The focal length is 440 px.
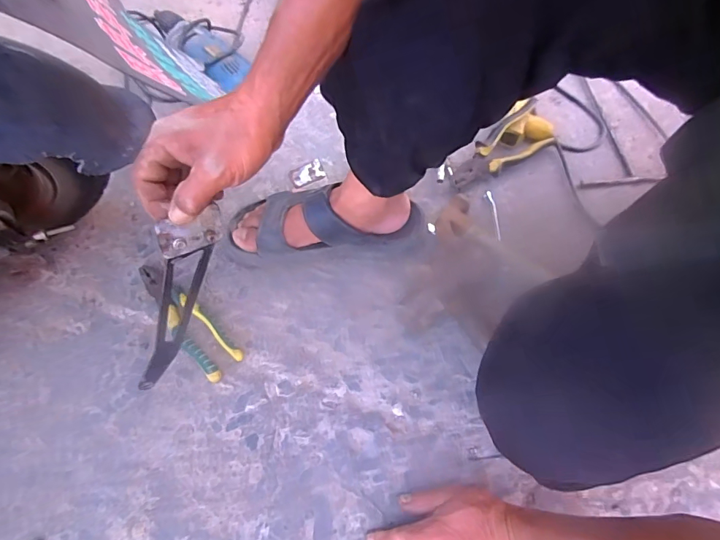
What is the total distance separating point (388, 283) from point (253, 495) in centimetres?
31.2

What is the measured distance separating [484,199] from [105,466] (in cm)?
63.1

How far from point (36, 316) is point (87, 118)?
30.1 centimetres

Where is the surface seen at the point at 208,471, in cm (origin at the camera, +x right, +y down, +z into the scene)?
(-18.2, 24.1, 52.7)

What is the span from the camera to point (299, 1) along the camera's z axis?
31.1cm

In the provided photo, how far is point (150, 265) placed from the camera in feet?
2.067

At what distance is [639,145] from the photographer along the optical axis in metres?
0.752

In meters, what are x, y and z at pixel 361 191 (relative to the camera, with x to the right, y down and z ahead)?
(0.001, -0.098, 0.547)

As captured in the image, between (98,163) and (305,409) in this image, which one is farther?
(305,409)

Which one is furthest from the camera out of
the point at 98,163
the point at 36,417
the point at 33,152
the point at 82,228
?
the point at 82,228

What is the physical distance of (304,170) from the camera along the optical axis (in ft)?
2.330

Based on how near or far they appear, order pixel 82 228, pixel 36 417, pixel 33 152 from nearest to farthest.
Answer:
pixel 33 152 < pixel 36 417 < pixel 82 228

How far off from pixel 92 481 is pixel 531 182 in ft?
2.404

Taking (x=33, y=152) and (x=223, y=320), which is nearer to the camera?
(x=33, y=152)

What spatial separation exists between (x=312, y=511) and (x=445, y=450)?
6.90 inches

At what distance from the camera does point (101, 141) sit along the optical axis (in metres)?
0.479

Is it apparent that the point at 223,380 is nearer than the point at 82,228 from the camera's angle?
Yes

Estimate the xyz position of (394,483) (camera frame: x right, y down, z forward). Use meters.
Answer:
(0.042, 0.256, 0.528)

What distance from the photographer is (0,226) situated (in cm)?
49.1

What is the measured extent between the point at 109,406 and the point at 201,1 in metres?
0.791

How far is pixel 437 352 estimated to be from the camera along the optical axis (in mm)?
596

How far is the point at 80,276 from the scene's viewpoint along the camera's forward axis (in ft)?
2.042

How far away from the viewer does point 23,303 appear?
0.607 metres
